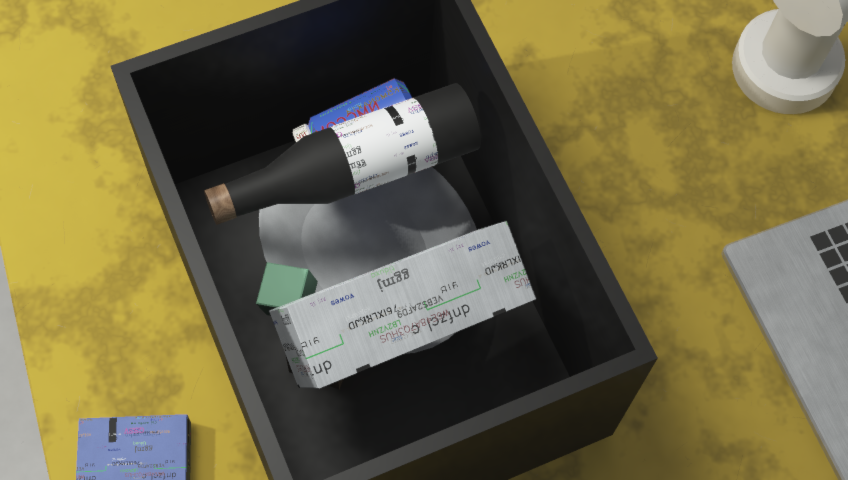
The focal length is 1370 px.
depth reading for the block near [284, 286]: 114 cm
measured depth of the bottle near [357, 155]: 112 cm
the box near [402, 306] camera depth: 108 cm
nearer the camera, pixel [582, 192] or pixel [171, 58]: pixel [171, 58]
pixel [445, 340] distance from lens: 127 cm
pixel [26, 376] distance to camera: 212 cm
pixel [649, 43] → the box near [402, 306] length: 48 cm
